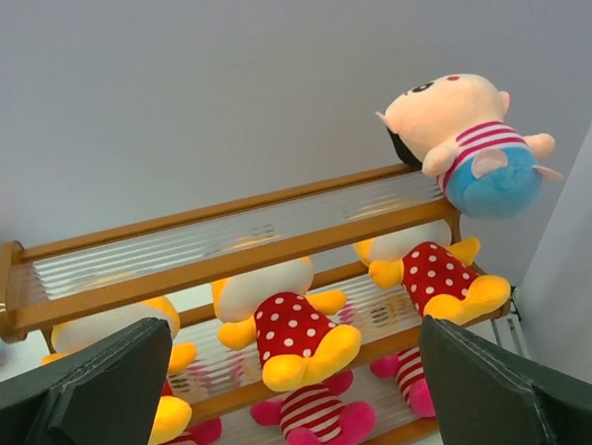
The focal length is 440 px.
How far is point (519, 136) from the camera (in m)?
0.390
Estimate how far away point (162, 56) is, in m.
0.588
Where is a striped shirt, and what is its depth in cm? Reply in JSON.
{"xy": [492, 135], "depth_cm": 38.6}
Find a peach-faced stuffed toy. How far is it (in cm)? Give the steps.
Location: (449, 132)
Edge pixels: (414, 87), (532, 202)
Size in pixels = √((532 - 414)² + (202 - 87)²) = 165 px
Actual size ≈ 15.9 cm
Depth = focal length · actual size / size in pixels = 440 · 15.9 / 165 = 42.4 cm
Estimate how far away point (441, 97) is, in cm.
40.8
